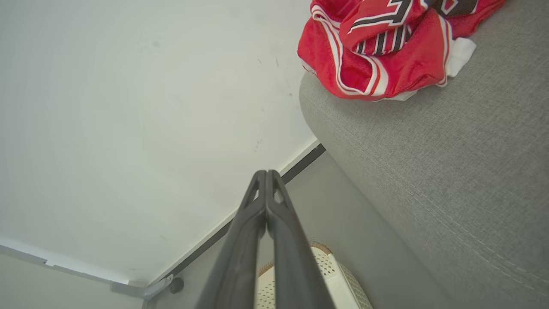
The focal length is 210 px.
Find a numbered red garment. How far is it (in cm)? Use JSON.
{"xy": [378, 48], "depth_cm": 20.2}
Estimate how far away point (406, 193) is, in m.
0.201
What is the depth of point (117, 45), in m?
0.472
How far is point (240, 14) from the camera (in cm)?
48.1
